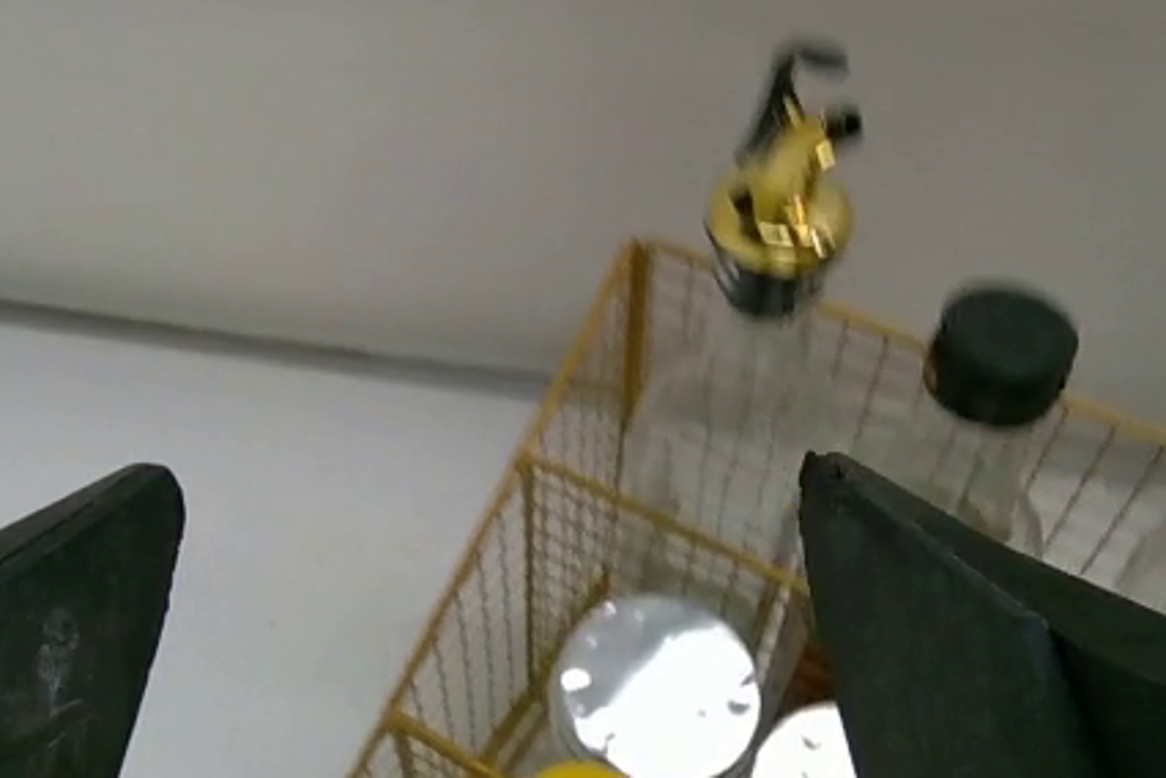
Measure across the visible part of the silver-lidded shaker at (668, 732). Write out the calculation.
Actual span ≈ 5.6 cm
Opposite edges: (550, 674), (741, 769)
Apparent span = √((741 - 550)² + (769 - 674)²) = 213 px
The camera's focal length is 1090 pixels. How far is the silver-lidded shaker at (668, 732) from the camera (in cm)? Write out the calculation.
Distance = focal length × actual span / apparent span = 1090 × 5.6 / 213 = 28.7 cm
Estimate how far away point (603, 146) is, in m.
0.526
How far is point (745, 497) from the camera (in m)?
0.308
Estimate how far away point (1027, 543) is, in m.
0.289
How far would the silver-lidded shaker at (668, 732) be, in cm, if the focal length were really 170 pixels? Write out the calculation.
Distance = focal length × actual span / apparent span = 170 × 5.6 / 213 = 4.5 cm
